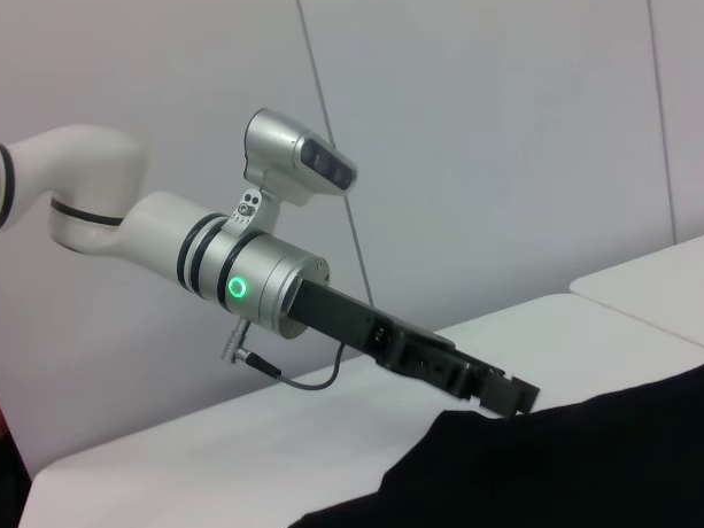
Question: Along the viewing direction, how far away is the spot at <71, 331>, in cm? Digits only.
Answer: 73.7

Question: The spot at <518, 163> to the spot at <25, 127>, how far, in cm? Digits only.
Answer: 53.1

Question: Which is the closer of the two, the spot at <229, 259> or the spot at <277, 464>?
Answer: spot at <229, 259>

